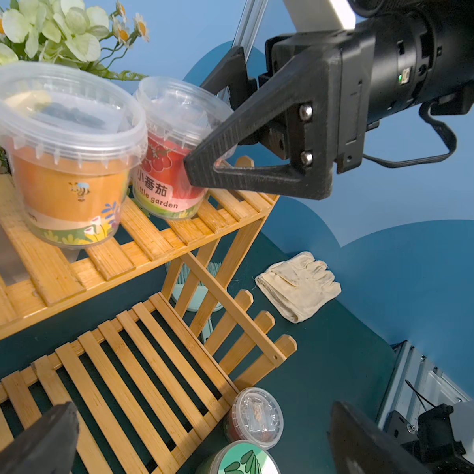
Q: Checking: how far is the orange tub at (70, 184) from my camera right now? In inches, please. A rough figure will do.
A: I'd say 5 inches.
Q: Which side of the fingers is the orange tub at (70, 184) on, and how far over? In inches, please. A rough figure will do.
A: Close to 2 inches to the left.
